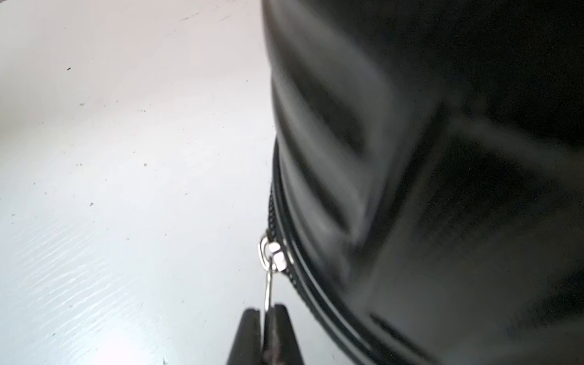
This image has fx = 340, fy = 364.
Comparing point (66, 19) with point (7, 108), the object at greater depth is point (66, 19).
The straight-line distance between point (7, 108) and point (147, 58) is 0.136 m.
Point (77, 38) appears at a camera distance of 0.327 m.
